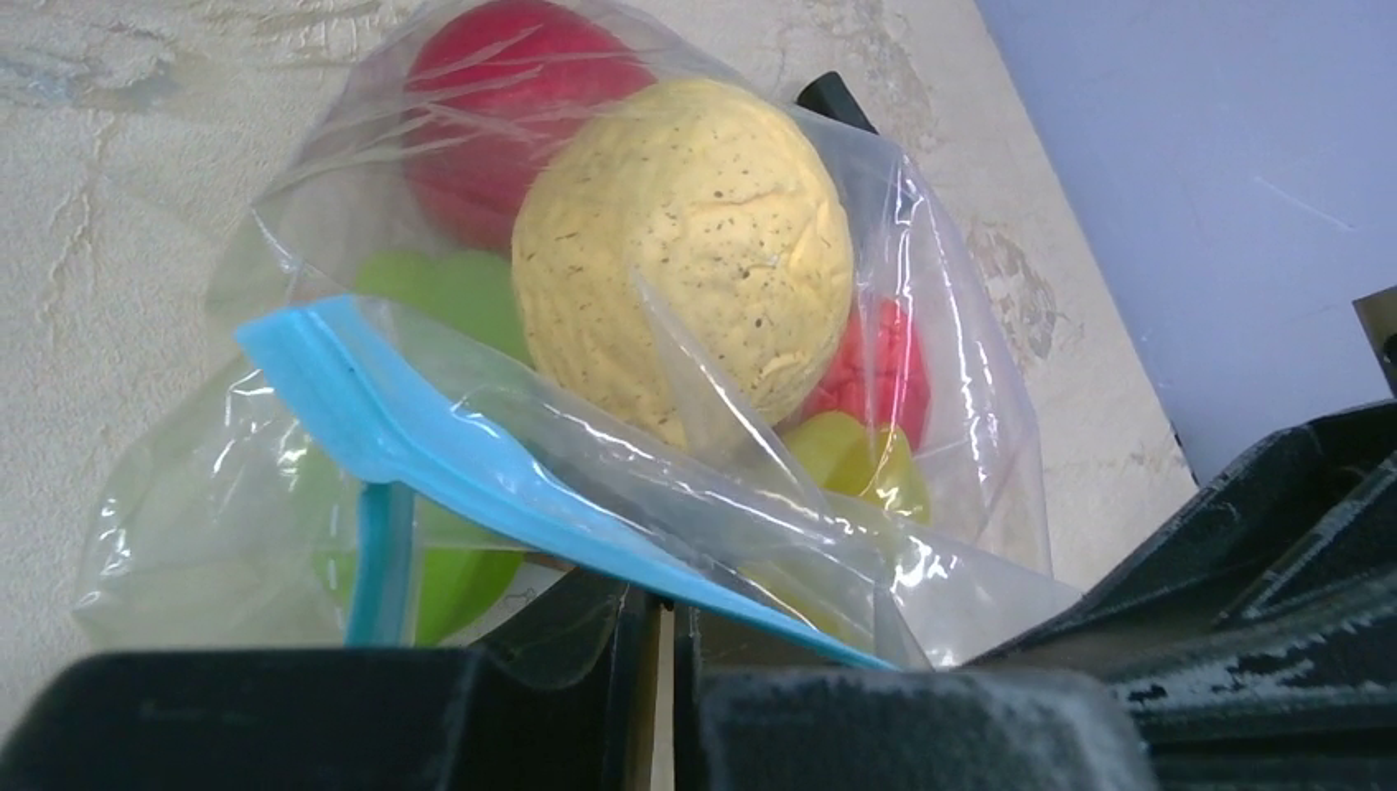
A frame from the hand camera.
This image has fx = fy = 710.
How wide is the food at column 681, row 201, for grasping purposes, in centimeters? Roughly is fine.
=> 7
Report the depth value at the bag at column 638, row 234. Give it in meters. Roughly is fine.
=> 0.12
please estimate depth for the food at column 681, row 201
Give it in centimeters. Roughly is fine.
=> 12
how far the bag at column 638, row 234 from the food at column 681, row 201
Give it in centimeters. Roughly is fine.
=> 1
